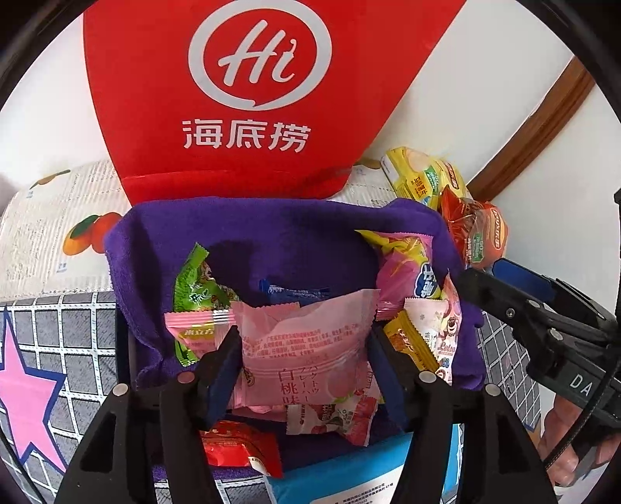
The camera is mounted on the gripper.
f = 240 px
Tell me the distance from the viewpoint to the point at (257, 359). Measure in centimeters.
about 10.3 cm
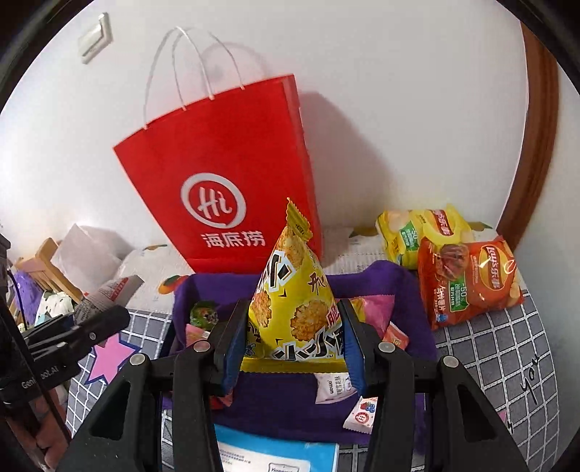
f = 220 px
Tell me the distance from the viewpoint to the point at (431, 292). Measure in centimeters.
about 23.6 cm
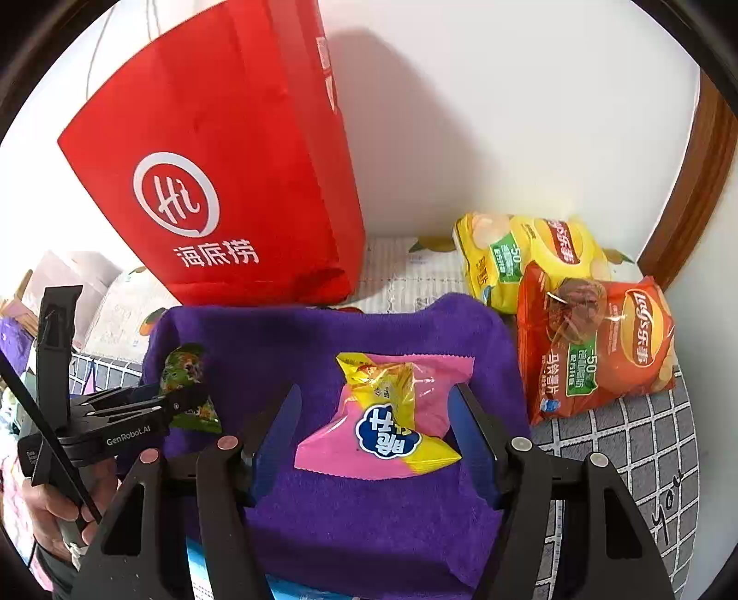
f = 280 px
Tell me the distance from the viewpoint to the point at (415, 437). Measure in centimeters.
about 15.6 cm
